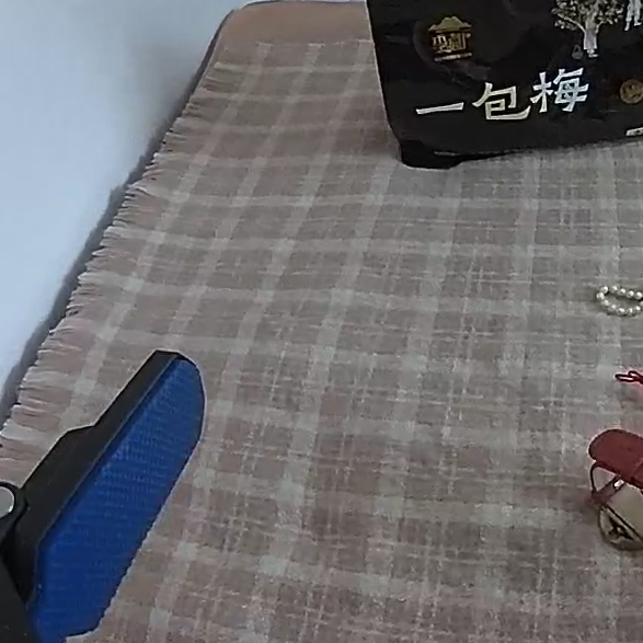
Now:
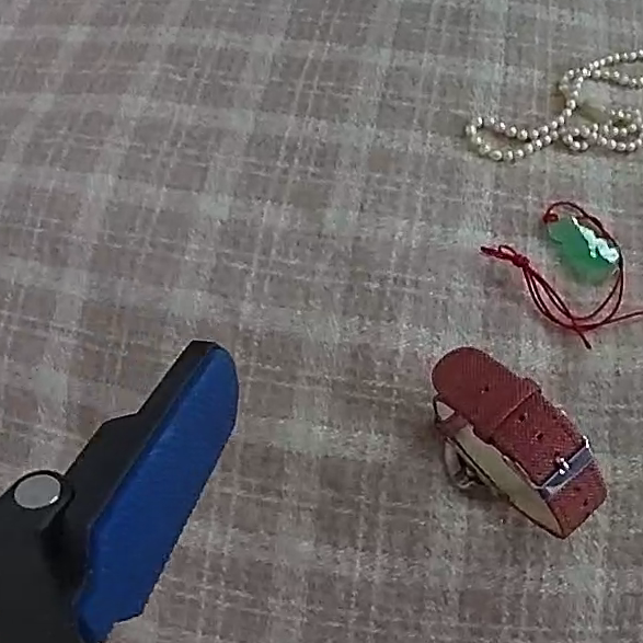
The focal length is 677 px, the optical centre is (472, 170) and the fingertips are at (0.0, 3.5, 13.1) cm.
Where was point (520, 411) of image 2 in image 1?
out of view
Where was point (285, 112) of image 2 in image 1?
[460, 295]
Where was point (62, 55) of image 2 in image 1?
[275, 261]
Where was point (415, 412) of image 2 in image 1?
[576, 491]
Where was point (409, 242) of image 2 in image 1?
[562, 377]
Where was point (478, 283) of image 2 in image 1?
[615, 400]
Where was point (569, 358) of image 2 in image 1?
out of view
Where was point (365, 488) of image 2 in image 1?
[542, 546]
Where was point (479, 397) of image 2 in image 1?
[621, 455]
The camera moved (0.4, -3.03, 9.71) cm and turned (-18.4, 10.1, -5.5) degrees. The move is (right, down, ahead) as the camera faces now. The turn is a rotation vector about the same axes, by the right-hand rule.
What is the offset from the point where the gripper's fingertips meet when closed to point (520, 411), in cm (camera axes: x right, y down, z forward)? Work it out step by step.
Match in image 1: out of view, so can't triangulate
Depth: about 17.0 cm
Right of the camera: about 1.3 cm
Down from the camera: about 6.3 cm
Offset = (right, down, depth) - fingertips = (1.3, 6.3, 17.0) - (0.0, 3.5, 13.1) = (1.3, 2.8, 3.9) cm
Is that point where the fingertips would close? no
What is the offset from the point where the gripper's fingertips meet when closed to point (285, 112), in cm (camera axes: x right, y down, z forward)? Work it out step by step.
Match in image 1: (460, 295)
Lens distortion: too large to triangulate
Depth: about 27.0 cm
Right of the camera: about -7.7 cm
Down from the camera: about -2.4 cm
Offset = (right, down, depth) - fingertips = (-7.7, -2.4, 27.0) - (0.0, 3.5, 13.1) = (-7.7, -5.9, 13.9) cm
Is that point where the fingertips would close? no
